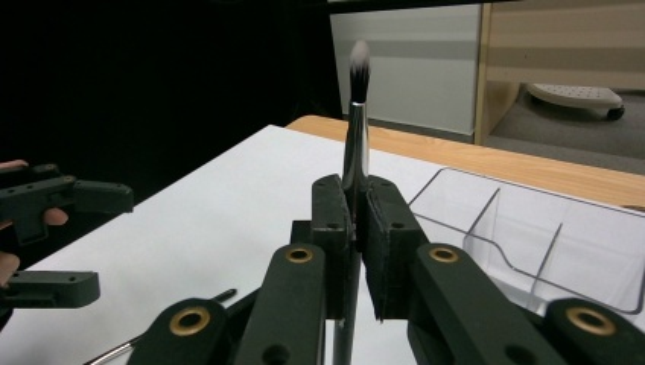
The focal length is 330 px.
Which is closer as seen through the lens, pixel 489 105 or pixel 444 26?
pixel 444 26

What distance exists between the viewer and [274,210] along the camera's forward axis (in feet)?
1.390

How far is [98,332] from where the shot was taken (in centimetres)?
31.8

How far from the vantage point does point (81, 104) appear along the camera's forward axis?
91.5 cm

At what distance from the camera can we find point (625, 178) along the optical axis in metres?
0.377

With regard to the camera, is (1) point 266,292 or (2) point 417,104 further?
(2) point 417,104

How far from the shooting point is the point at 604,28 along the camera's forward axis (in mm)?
1033

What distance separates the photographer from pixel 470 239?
202mm

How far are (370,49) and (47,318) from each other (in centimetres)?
151.5

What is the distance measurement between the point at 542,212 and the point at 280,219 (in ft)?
0.893

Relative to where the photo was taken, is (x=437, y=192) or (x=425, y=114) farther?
(x=425, y=114)

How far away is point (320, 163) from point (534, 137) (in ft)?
4.536

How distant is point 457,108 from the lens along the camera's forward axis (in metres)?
1.456

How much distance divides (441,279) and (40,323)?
0.439 metres

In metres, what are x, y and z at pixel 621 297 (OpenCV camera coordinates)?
(0.162, 0.062, 0.178)

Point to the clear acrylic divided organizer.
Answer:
(533,244)

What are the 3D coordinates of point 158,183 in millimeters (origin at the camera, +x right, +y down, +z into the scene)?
(-580, 4, 1173)

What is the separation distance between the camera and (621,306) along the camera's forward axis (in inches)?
6.74
